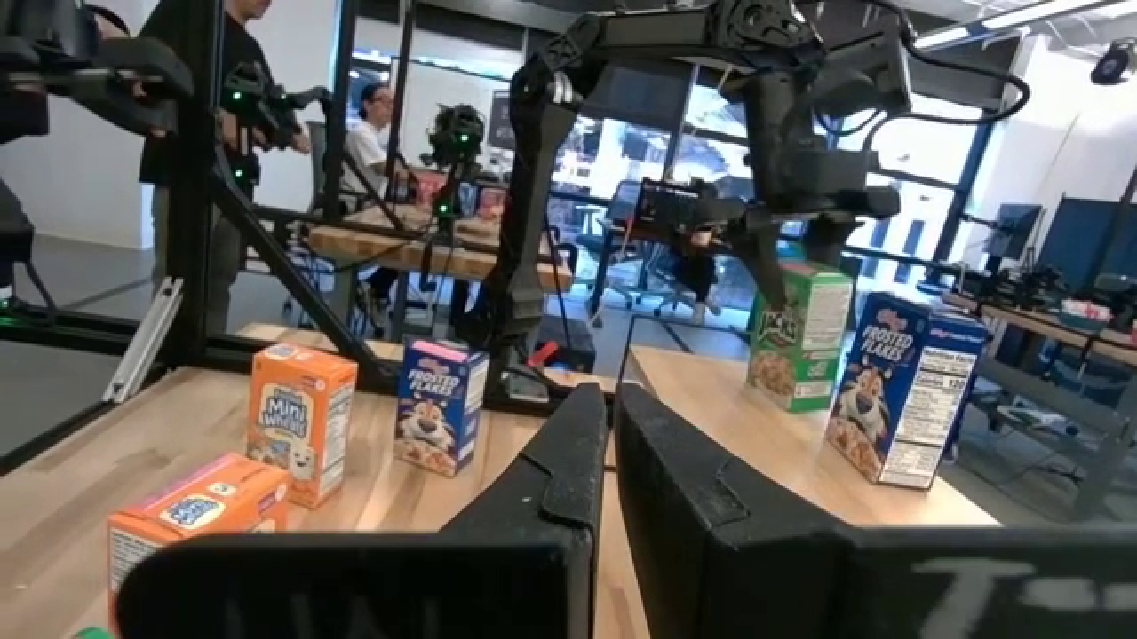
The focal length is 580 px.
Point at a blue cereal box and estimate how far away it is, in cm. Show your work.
Pixel: (917, 345)
Edge pixels: (873, 479), (930, 307)
Size in pixels = sqrt((930 - 873)**2 + (479 - 307)**2) = 181 px
Real size ~ 12.1 cm
Depth = focal length * real size / size in pixels = 580 * 12.1 / 181 = 38.8 cm
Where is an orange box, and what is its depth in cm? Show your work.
Pixel: (302, 391)
Edge pixels: (291, 474), (307, 349)
Size in pixels = sqrt((307 - 291)**2 + (474 - 349)**2) = 126 px
Real size ~ 10.6 cm
Depth = focal length * real size / size in pixels = 580 * 10.6 / 126 = 48.8 cm
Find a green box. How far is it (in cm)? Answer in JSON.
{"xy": [800, 331], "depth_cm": 50.7}
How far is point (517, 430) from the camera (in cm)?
70.0
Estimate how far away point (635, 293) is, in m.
4.734
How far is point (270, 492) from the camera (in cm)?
31.2
